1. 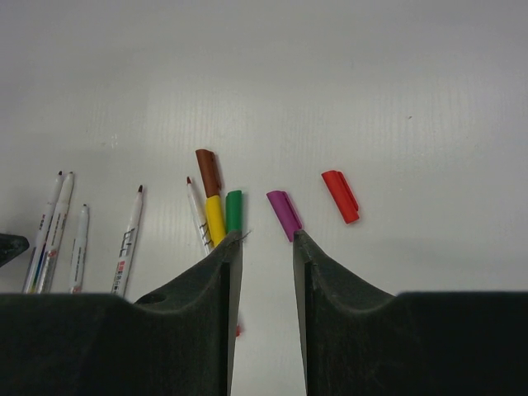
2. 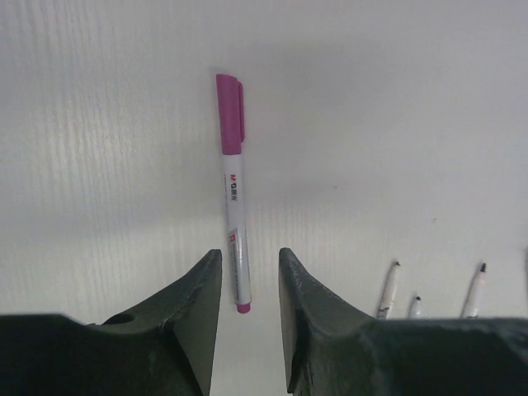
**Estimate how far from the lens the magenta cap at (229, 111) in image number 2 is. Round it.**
17 centimeters

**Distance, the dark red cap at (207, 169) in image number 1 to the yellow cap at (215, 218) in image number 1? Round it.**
4 centimeters

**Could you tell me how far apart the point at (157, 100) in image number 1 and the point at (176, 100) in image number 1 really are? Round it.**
2 centimeters

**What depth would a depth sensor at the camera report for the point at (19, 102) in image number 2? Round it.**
15 centimeters

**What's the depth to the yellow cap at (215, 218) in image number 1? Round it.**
26 centimeters

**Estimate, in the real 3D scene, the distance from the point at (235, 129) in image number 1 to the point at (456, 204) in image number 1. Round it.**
18 centimeters

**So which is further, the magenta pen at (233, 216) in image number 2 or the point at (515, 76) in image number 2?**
the point at (515, 76) in image number 2

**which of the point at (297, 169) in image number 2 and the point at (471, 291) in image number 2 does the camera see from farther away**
the point at (471, 291) in image number 2

